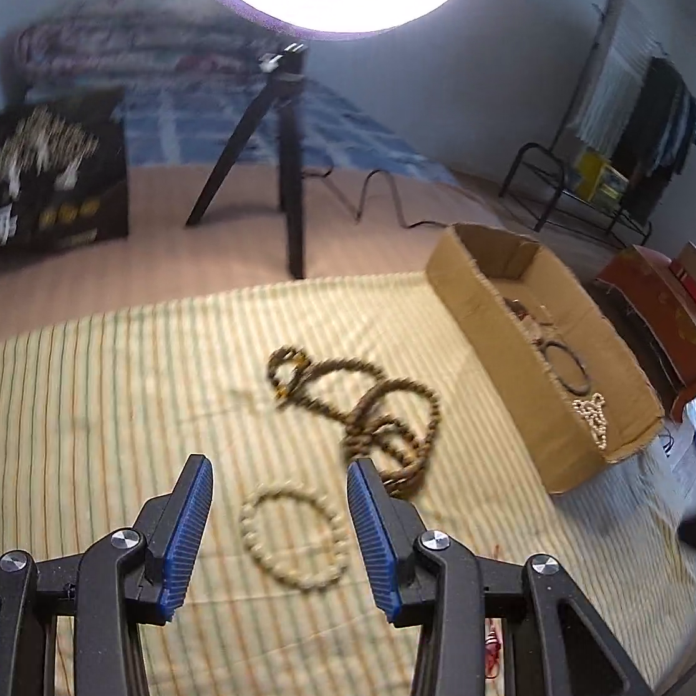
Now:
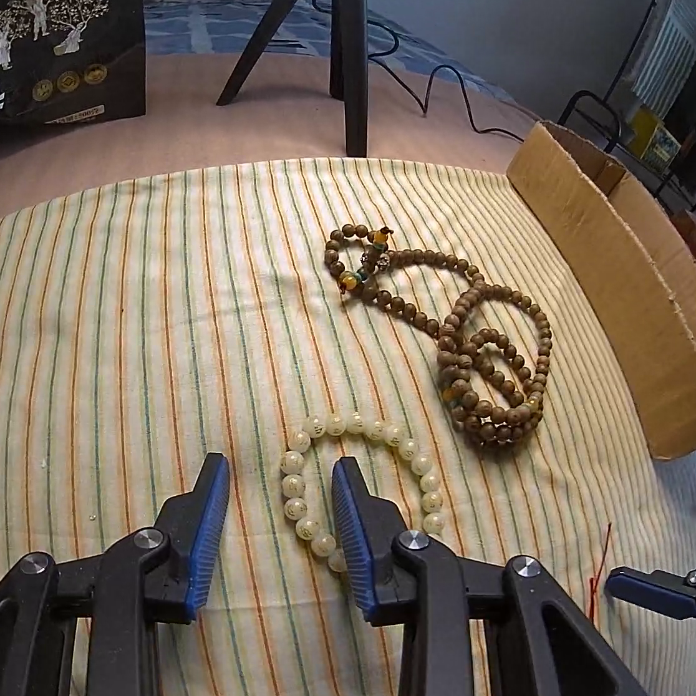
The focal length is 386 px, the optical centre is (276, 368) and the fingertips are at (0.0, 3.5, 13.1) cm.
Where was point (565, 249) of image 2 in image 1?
[470, 334]
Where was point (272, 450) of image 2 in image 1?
[235, 504]
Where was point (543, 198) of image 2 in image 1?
[452, 292]
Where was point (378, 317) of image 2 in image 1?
[304, 414]
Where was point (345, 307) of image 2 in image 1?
[281, 409]
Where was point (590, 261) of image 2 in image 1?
[489, 342]
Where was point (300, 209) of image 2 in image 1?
[249, 334]
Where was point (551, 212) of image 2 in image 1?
[458, 304]
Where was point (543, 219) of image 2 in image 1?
[453, 310]
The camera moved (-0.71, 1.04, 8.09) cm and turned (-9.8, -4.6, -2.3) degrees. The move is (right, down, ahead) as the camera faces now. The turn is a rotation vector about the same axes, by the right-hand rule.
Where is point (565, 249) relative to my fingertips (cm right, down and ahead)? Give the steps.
Same point in image 1: (470, 334)
Lens distortion: too large to triangulate
Depth by eye ~ 20.4 cm
Right of the camera ~ 20.3 cm
Down from the camera ~ -8.3 cm
Offset = (right, down, depth) - fingertips = (20.3, -8.3, 20.4) - (0.0, 3.5, 13.1) = (20.3, -11.8, 7.3) cm
Between the fingers? no
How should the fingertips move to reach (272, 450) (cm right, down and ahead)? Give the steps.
Same point in image 1: (235, 504)
Lens distortion: too large to triangulate
Depth by eye ~ 12.7 cm
Right of the camera = (x - centre x) * depth / focal length = (272 - 276) * 12.7 / 386 = -0.1 cm
Down from the camera = (y - centre y) * depth / focal length = (450 - 368) * 12.7 / 386 = 2.7 cm
Offset = (right, down, depth) - fingertips = (-0.1, 2.7, 12.7) - (0.0, 3.5, 13.1) = (-0.1, -0.8, -0.4) cm
Between the fingers? yes
